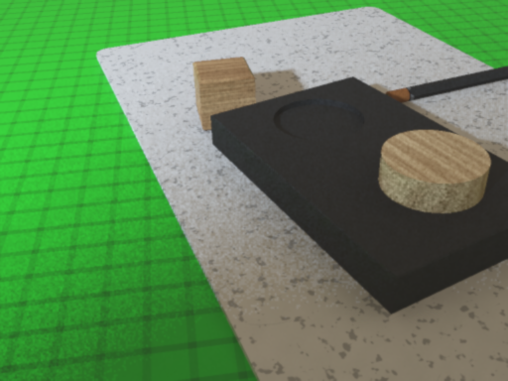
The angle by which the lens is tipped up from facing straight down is 56°.
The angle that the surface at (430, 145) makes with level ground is 0°.
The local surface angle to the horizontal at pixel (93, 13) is 0°.
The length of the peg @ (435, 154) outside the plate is 0.5 inches.
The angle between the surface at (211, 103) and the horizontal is 90°.
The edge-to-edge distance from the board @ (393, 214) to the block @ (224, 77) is 0.2 inches.
